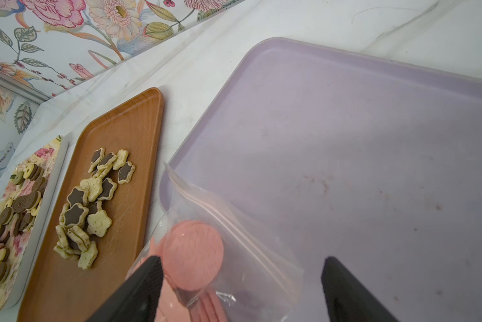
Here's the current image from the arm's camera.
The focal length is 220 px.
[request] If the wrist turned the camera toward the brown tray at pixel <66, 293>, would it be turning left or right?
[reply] Left.
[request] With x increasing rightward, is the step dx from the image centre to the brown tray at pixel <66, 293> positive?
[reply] No.
